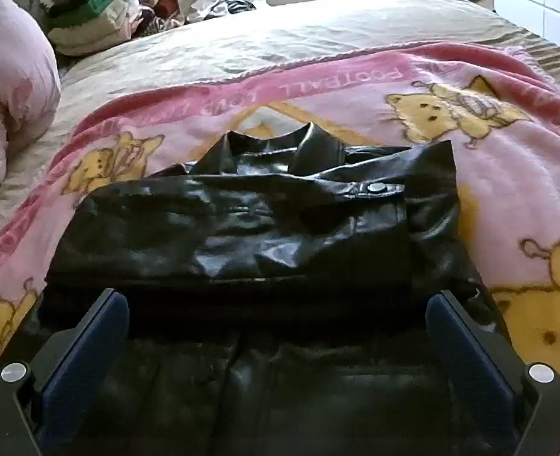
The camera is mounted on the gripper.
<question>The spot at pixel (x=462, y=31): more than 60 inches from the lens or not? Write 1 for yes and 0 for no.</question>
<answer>0</answer>
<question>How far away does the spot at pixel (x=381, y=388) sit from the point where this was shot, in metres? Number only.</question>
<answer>0.229</answer>
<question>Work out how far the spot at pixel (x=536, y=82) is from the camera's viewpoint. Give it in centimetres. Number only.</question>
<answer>47.7</answer>
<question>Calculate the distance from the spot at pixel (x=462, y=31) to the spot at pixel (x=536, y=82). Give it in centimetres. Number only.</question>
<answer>42.4</answer>
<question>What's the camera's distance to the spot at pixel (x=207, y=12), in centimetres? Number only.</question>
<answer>219.0</answer>
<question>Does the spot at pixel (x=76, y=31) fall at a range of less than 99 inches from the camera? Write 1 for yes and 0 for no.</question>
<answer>1</answer>
